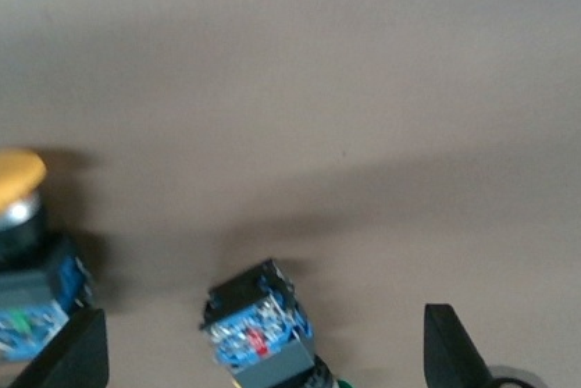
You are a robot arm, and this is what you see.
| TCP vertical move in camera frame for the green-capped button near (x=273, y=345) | down |
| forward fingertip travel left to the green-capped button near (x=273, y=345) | 0.05 meters |
